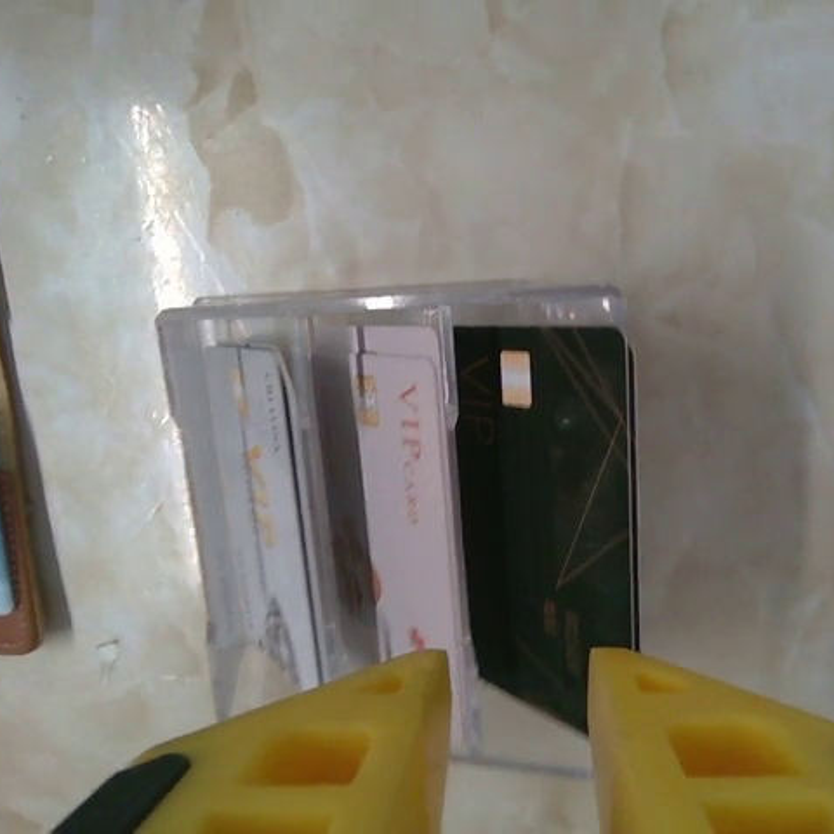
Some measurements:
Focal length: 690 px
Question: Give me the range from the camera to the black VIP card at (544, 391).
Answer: Around 13.6 centimetres.

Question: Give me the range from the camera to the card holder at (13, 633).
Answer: Around 20.8 centimetres.

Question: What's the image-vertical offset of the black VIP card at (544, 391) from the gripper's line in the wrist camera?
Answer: Estimate: 1.9 centimetres up.

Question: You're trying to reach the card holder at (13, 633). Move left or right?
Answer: left

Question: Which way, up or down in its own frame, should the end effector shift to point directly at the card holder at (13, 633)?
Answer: Go down.

